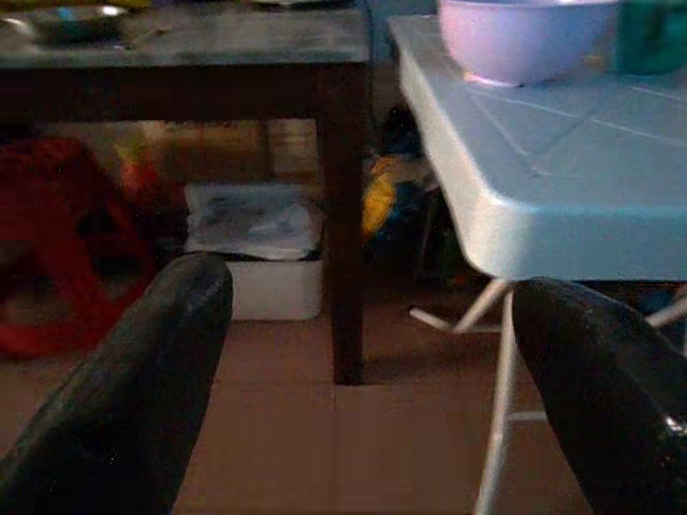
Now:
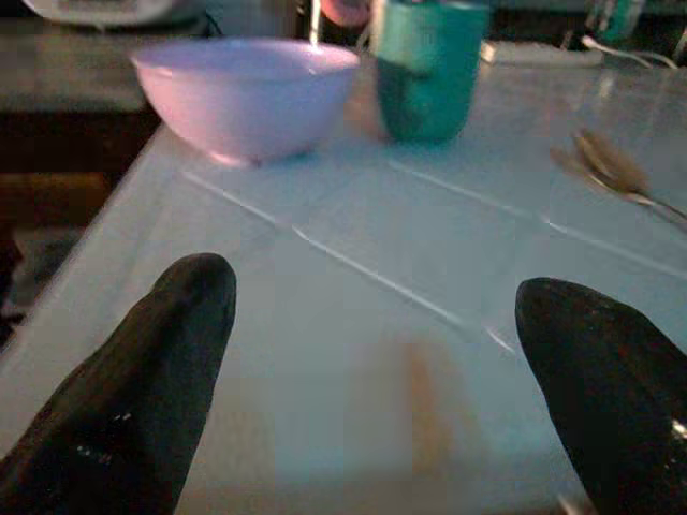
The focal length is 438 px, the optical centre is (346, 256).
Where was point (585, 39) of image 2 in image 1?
out of view
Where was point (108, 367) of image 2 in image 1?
on the gripper
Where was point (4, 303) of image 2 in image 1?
[186, 242]
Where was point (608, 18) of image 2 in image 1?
out of view
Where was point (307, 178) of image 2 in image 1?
[568, 95]
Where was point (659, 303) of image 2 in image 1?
out of view
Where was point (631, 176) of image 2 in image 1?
out of view
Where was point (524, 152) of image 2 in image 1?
out of view
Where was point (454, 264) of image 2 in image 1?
out of view
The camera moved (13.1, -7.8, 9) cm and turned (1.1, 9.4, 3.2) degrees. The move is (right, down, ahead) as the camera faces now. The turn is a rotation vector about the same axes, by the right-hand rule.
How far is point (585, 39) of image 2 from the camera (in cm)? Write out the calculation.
Match in image 1: out of view, so can't triangulate
Depth ≈ 66.4 cm
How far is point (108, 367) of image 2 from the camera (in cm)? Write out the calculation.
Match in image 1: it moves with the camera, so can't triangulate
Depth ≈ 6.2 cm
